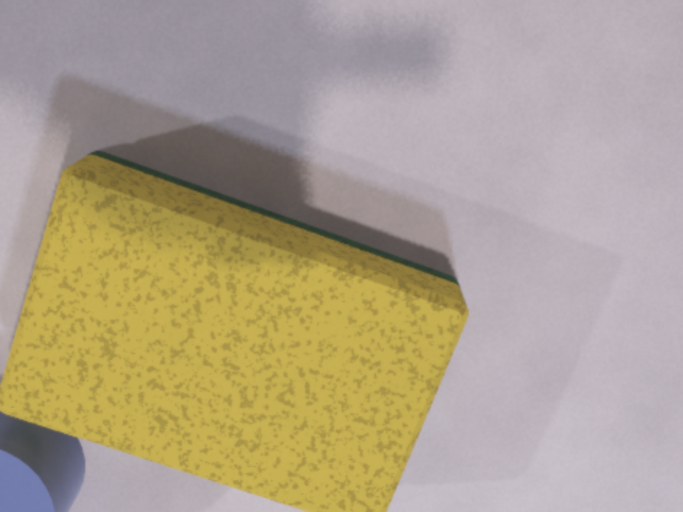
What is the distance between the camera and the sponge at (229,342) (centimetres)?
24.0 centimetres.
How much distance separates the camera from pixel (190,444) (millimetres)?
247 millimetres.
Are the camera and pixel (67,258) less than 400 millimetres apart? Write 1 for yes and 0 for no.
1
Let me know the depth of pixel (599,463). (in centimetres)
27.5 centimetres.
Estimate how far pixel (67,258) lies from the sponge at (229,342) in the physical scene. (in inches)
1.7 inches.
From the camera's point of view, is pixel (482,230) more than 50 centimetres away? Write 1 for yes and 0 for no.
0
